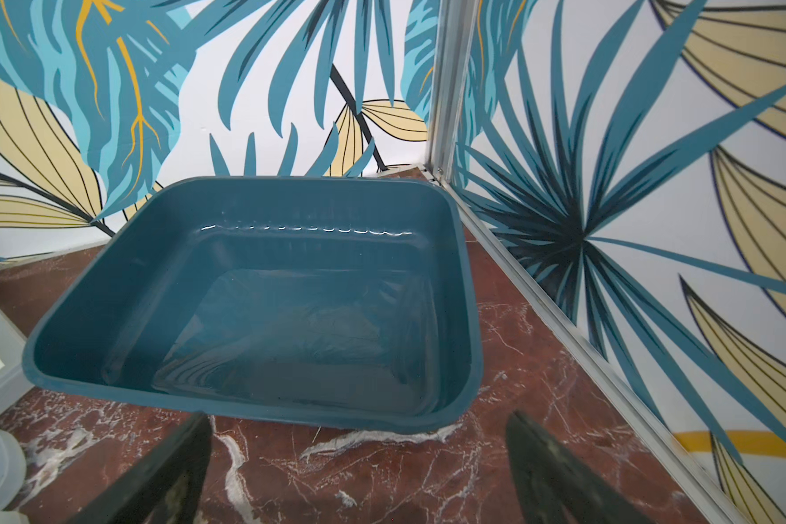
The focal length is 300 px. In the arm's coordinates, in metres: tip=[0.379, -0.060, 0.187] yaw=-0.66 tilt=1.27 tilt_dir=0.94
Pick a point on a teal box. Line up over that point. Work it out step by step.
Teal box: at (122, 294)
Going straight down, the gripper lands at: (375, 516)
Error right in the picture ≈ -0.253 m
Error up in the picture ≈ 0.161 m
Picture right, in the arm's axes = (cos(yaw), sin(yaw)) = (cos(-0.66), sin(-0.66)) = (0.790, -0.613)
Picture up, in the arm's axes = (-sin(yaw), cos(yaw)) = (0.613, 0.790)
Move = error right × picture right + error up × picture up = -0.253 × (0.790, -0.613) + 0.161 × (0.613, 0.790) = (-0.101, 0.282) m
Target = tip + move = (0.379, -0.060) + (-0.101, 0.282) = (0.278, 0.222) m
Length of the move = √((-0.101)² + 0.282²) = 0.300 m
Lined up to begin with (within 0.02 m)? 0.300 ≥ 0.02, so no
